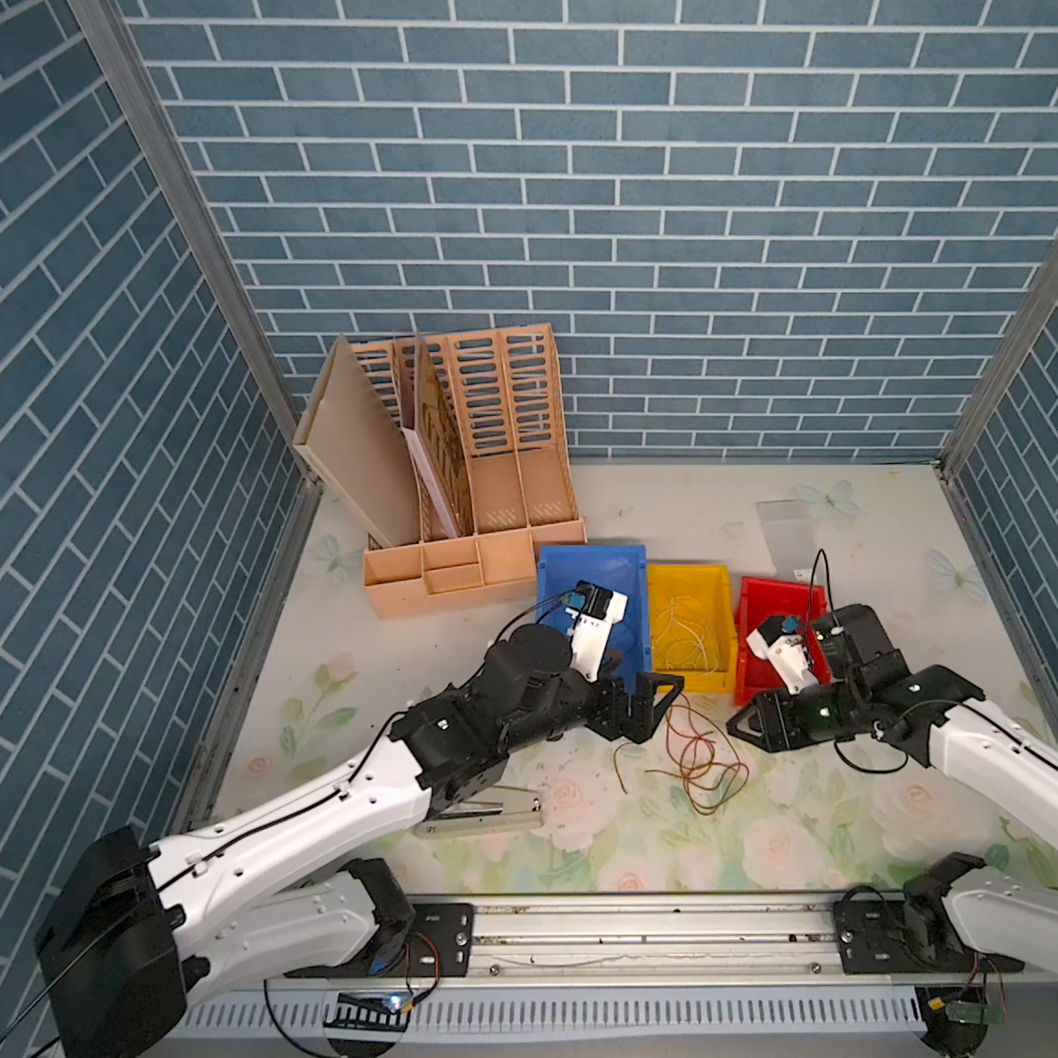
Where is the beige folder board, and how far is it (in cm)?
(348, 425), 99.0 cm
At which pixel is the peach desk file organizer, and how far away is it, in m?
(499, 397), 1.116 m
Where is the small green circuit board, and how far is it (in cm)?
(970, 1012), 71.7 cm
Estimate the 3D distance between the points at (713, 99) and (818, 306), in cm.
34.3
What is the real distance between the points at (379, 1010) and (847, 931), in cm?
52.3
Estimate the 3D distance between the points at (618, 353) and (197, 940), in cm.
90.3
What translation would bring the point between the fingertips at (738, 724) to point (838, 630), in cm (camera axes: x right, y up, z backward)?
7.1, 13.8, 14.5
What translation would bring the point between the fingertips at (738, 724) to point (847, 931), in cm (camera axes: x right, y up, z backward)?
10.9, -21.3, 6.5
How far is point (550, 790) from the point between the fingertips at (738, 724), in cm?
25.6
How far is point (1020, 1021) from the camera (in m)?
0.708
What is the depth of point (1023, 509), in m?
1.073
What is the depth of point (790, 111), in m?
0.823
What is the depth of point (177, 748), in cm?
89.2
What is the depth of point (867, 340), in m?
1.077
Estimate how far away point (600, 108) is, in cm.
81.5
